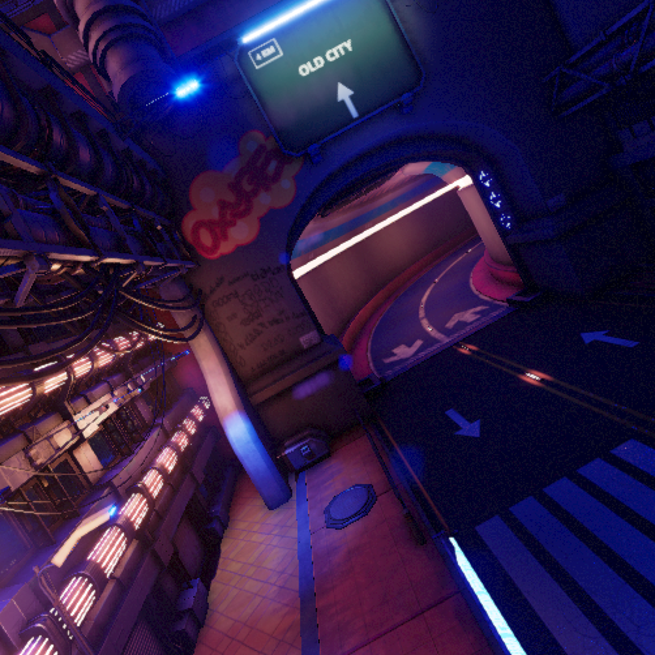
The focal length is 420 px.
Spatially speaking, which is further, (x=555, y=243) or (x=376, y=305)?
(x=376, y=305)

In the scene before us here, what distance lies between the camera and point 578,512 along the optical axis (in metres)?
10.8

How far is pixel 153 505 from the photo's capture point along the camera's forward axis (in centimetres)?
1331

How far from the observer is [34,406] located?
11.4m

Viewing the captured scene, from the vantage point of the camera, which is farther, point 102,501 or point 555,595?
point 102,501

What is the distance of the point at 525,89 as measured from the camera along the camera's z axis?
20.5 m

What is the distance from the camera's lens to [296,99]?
1892 cm

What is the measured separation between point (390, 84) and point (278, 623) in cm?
2142

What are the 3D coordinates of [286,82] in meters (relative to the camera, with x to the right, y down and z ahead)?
(-1.94, -11.47, 18.77)

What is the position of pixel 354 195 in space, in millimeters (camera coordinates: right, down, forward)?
(1793, -9193, 28317)

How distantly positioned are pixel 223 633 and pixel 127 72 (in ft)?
62.7

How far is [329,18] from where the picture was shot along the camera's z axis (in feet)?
61.0

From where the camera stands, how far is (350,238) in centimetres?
4880

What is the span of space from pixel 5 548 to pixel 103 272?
6627mm

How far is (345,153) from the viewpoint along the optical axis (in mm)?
20055

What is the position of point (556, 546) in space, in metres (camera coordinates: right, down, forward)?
(5.29, 5.03, 10.27)

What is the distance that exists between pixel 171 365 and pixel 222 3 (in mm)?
19096

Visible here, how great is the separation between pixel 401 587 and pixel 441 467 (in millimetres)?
4866

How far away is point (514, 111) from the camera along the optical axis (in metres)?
20.6

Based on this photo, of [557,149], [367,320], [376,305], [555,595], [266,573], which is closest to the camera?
[555,595]

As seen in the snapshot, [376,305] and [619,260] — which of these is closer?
[619,260]

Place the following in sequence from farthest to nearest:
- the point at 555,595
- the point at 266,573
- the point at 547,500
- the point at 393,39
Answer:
the point at 393,39, the point at 266,573, the point at 547,500, the point at 555,595

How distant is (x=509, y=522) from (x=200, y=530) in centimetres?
1198
